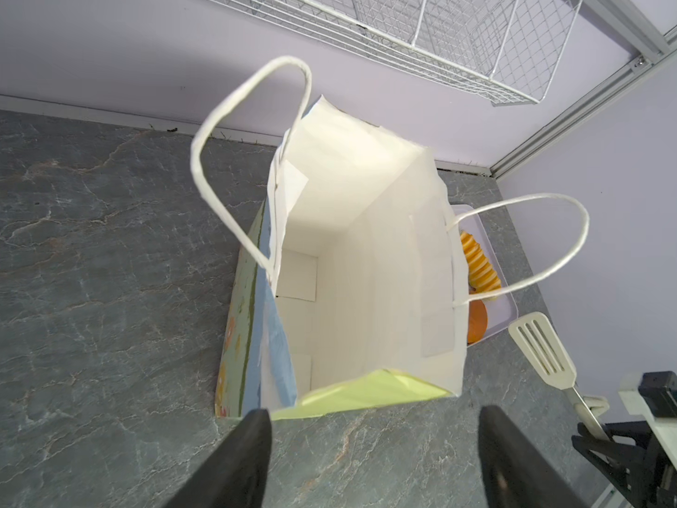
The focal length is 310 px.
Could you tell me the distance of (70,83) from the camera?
1.354 feet

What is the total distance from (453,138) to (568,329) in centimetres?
52.3

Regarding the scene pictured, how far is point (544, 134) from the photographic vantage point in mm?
743

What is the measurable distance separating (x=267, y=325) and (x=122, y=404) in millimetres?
269

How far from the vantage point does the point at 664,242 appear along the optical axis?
567mm

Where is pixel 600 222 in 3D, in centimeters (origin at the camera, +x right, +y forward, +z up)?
(60.3, 65.7, 6.8)

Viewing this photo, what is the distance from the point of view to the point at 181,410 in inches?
14.18

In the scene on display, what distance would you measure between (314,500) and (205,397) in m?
0.172

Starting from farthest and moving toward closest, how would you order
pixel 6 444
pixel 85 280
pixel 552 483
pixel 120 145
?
1. pixel 120 145
2. pixel 85 280
3. pixel 6 444
4. pixel 552 483

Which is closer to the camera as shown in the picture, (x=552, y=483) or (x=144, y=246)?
(x=552, y=483)

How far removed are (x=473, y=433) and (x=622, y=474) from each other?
0.423 metres

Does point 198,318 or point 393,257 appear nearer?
point 393,257

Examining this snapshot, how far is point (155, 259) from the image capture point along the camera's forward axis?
403 mm

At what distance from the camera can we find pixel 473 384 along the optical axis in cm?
54.3

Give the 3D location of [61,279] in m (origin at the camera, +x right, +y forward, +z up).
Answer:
(-0.287, 0.359, -0.024)

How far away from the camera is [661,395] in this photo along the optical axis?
27.2cm

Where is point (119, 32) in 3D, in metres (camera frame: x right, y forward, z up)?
(-0.244, 0.376, 0.233)

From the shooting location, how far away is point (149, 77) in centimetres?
42.8

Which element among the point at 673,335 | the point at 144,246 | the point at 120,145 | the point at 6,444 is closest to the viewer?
the point at 6,444

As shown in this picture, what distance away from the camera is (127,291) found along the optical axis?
0.379 m

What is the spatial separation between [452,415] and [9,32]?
0.713m

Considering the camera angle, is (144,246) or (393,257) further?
(144,246)

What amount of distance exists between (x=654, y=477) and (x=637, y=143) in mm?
617
